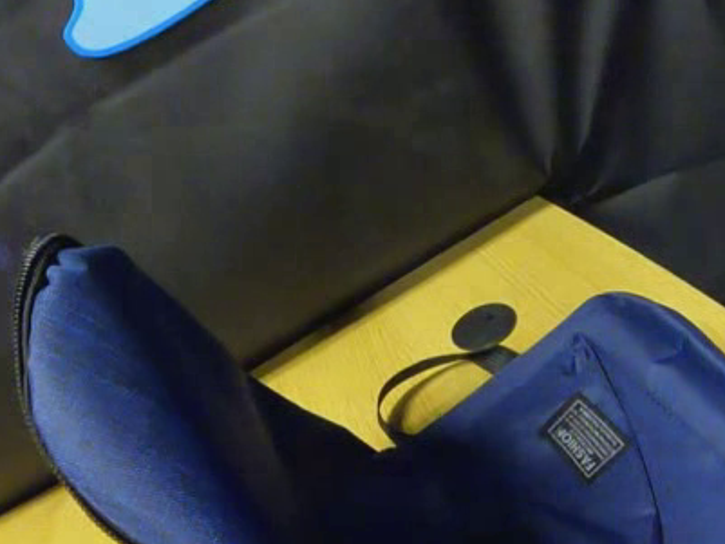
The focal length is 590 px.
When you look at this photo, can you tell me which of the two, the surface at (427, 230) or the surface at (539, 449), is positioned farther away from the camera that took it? surface at (427, 230)
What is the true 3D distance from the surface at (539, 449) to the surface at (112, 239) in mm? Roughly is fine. 357
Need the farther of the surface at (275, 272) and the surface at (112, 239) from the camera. surface at (275, 272)
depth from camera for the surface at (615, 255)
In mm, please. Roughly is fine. 474
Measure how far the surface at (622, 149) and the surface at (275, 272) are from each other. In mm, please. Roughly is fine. 376
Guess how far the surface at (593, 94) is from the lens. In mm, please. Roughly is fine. 502
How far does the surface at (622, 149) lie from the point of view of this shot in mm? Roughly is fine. 545
